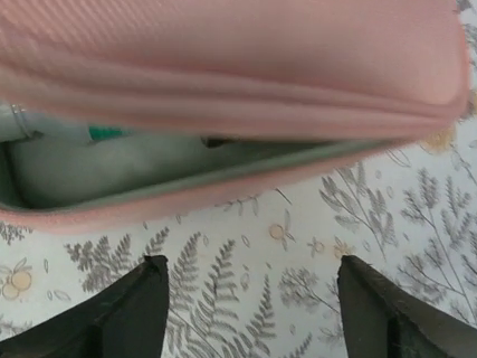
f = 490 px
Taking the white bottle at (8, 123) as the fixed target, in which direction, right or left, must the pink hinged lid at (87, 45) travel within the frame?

left

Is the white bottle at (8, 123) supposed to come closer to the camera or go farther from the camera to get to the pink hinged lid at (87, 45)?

closer

